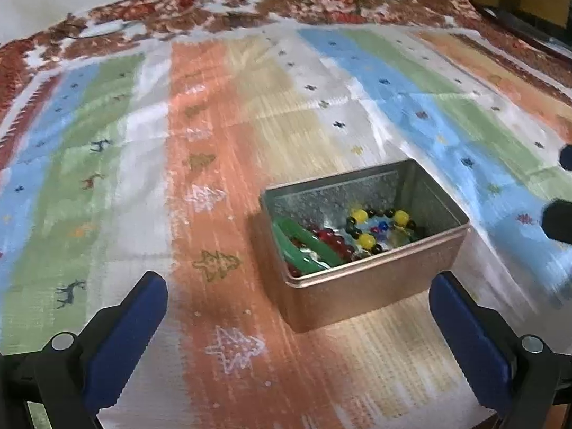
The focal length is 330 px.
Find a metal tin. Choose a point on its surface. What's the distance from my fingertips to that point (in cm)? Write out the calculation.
Where the fingertips would meet: at (297, 270), depth ≈ 13.1 cm
Metal tin: at (355, 288), depth ≈ 21.0 cm
Forward = object depth − fingertip depth = 21.0 − 13.1 = 7.9 cm
Right of the fingertips ≈ 3.9 cm
Down from the fingertips ≈ 3.5 cm
Distance = √(forward² + right² + down²) = √(7.9² + 3.9² + 3.5²) = 9.5 cm
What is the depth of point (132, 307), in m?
0.08
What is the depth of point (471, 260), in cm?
26.6
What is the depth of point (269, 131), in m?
0.43
